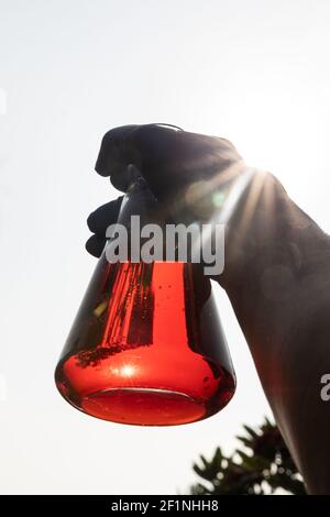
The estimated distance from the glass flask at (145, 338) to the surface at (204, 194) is 7.2 cm.
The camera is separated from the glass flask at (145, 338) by 42.6 cm.
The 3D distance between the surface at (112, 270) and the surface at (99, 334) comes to 4.5 cm.
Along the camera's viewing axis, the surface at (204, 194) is 42.7 cm out.
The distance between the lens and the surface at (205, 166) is 43.0 cm.
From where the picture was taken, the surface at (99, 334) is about 43.3 cm away.
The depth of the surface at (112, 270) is 46.6 cm.
